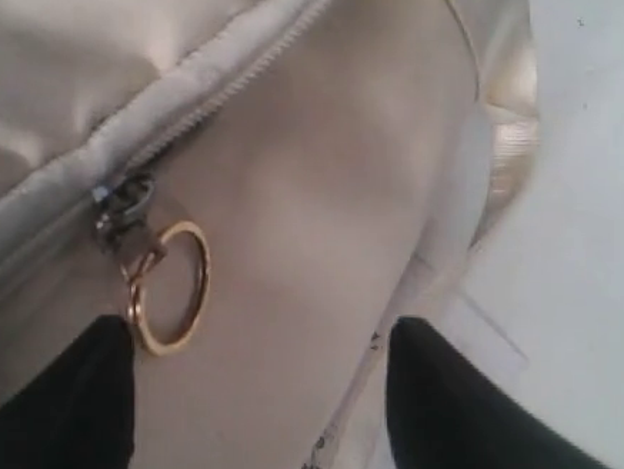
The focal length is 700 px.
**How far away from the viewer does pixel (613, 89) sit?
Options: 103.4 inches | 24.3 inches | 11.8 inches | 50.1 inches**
11.8 inches

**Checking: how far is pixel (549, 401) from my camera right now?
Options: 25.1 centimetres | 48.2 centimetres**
25.1 centimetres

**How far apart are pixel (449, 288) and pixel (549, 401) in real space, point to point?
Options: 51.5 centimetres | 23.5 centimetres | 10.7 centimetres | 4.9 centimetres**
4.9 centimetres

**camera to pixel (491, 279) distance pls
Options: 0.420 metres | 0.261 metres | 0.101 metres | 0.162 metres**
0.261 metres

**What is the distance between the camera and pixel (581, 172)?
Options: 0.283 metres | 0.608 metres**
0.283 metres

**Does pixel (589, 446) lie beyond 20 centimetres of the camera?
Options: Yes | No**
Yes

